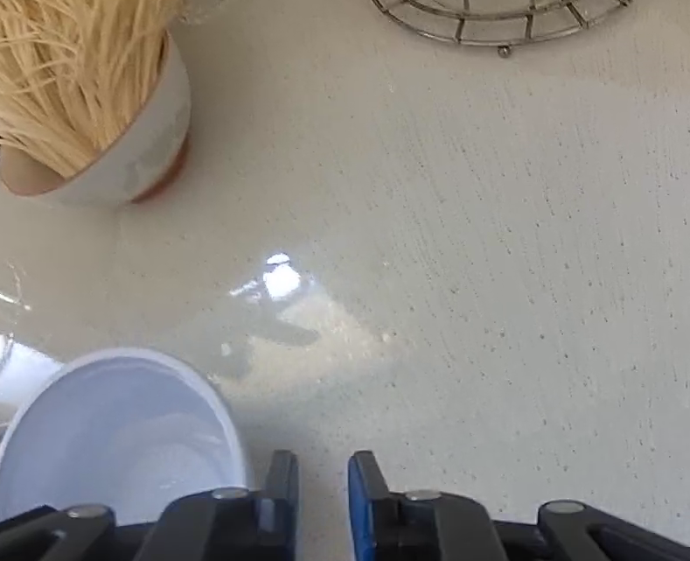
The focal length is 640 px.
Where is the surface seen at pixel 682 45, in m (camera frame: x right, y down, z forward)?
(0.155, -0.108, 0.253)

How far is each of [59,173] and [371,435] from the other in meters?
0.214

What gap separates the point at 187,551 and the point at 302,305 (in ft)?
0.667

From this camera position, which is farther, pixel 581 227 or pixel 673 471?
pixel 581 227

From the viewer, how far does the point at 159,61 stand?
0.295 meters

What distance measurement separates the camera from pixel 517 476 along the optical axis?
21.2 centimetres

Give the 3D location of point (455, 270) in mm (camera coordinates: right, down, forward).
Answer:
(44, -4, 254)

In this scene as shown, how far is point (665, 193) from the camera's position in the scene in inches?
9.09

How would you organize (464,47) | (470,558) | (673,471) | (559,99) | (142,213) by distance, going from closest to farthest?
(470,558)
(673,471)
(559,99)
(464,47)
(142,213)

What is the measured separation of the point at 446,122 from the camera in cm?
28.6

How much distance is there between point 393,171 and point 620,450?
153 mm

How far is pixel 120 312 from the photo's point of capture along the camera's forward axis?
318 millimetres

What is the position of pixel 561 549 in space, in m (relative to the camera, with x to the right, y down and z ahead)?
(0.029, 0.035, 0.076)

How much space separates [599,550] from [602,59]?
0.250 metres

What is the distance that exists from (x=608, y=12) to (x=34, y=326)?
34.8cm

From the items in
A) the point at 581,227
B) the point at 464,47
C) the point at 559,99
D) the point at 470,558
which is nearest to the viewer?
the point at 470,558

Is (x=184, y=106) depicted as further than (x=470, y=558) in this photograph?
Yes

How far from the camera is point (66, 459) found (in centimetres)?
21.7

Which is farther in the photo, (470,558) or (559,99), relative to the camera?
(559,99)

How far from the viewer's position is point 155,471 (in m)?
0.222

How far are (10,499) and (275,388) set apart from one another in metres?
0.116

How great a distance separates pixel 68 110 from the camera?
303 millimetres

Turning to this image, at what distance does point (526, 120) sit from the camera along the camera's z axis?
270mm
